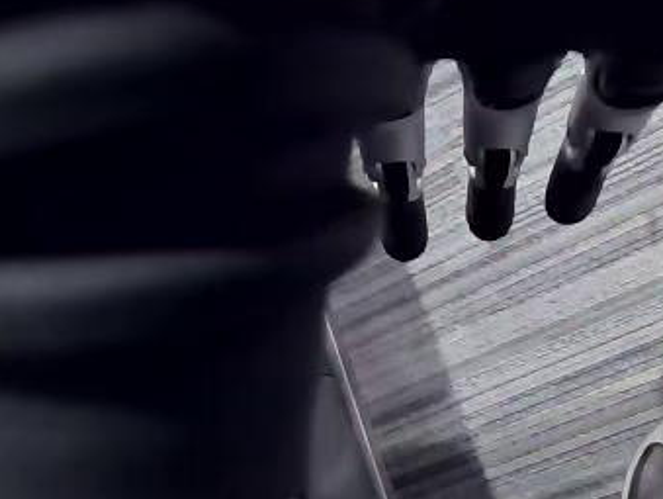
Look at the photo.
### Depth of the surface at (212, 45) from the viewer? [cm] A rough figure will do.
5 cm

### Guess how far the surface at (378, 384) is from the lens. [cm] A rough figure will do.
64 cm

### The surface at (212, 45) to the surface at (570, 484), how far? [cm] A rough figure will do.
59 cm

### Which one is farther, camera-wise: the surface at (411, 126) or the surface at (329, 494)?
the surface at (329, 494)

### Report the depth value at the surface at (548, 341). [cm] A rough figure will do.
57 cm

### Camera distance of the surface at (570, 484)? [cm] A rough figure will do.
53 cm

### Find the distance between the surface at (290, 454) and the camera. [cm] A rough figure will do.
7 cm

